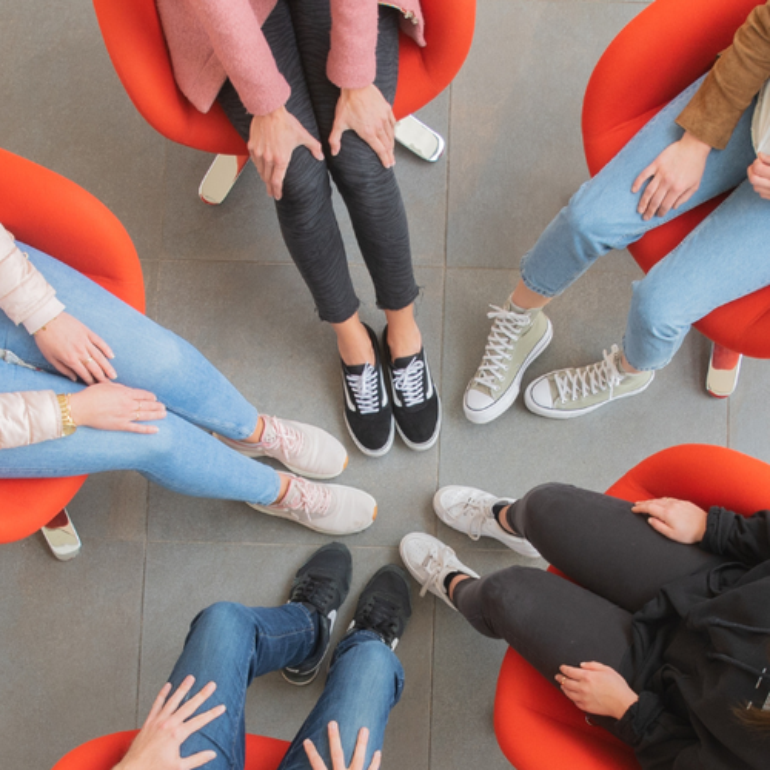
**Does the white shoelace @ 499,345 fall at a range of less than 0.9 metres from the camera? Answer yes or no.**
No

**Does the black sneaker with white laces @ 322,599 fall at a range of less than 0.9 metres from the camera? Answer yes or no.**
No

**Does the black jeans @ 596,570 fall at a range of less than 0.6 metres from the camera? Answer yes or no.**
No

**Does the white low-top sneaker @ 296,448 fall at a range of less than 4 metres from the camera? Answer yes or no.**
Yes

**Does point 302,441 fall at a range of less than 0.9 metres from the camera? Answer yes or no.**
No

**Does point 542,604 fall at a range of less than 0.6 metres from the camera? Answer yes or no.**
No

